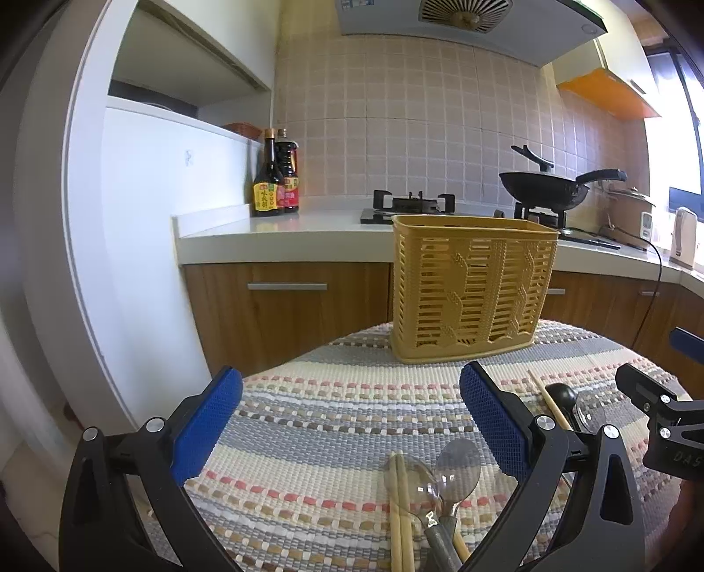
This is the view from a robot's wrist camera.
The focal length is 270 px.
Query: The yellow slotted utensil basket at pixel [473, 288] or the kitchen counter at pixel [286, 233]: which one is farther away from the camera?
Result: the kitchen counter
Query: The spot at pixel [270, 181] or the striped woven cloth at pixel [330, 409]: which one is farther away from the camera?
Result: the spot at pixel [270, 181]
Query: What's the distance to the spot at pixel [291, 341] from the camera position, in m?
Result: around 0.512 m
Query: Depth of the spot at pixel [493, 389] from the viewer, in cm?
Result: around 8.4 cm
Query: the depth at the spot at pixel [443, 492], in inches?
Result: around 5.4 in
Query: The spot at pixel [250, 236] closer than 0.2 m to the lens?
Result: no
